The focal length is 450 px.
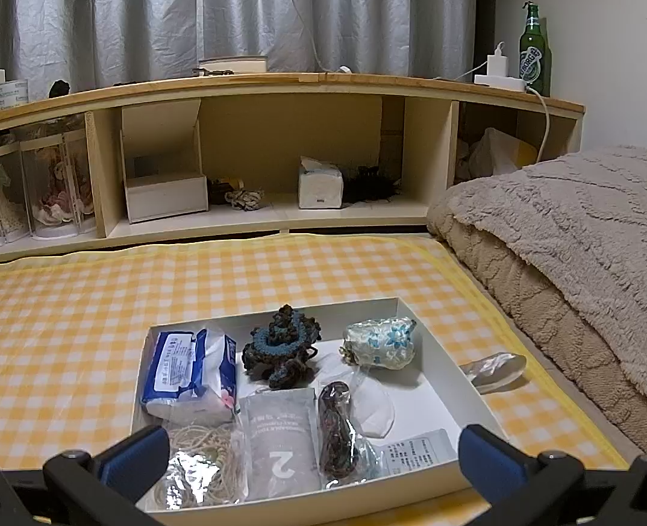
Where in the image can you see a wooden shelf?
(248, 98)

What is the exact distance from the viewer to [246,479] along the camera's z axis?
1.150 feet

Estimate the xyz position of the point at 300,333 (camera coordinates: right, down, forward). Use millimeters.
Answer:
(-24, 76, 482)

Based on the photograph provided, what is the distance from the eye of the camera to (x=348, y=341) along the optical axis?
0.503 m

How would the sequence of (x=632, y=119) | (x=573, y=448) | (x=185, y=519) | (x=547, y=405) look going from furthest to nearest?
(x=632, y=119), (x=547, y=405), (x=573, y=448), (x=185, y=519)

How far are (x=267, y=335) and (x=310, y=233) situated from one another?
0.436 m

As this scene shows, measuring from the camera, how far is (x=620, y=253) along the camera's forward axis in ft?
1.556

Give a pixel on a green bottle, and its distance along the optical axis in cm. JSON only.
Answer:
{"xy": [532, 50], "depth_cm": 95.4}

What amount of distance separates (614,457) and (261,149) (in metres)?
0.938

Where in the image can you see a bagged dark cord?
(337,431)

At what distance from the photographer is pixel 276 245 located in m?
0.811

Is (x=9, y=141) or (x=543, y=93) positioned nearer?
(x=9, y=141)

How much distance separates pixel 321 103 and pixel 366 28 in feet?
0.818

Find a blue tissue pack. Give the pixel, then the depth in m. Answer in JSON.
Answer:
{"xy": [186, 370], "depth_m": 0.423}

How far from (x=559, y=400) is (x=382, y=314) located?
25.2 cm

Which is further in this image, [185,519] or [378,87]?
[378,87]

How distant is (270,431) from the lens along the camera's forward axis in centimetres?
38.5

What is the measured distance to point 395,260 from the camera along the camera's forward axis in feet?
2.547

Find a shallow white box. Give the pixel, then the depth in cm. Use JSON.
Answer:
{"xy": [465, 400], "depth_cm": 41.6}

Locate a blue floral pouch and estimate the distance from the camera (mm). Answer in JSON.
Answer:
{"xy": [382, 343], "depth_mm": 481}

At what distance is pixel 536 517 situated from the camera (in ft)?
0.197

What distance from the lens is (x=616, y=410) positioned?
16.42 inches

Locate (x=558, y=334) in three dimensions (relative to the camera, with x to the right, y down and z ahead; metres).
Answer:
(0.314, 0.088, 0.533)
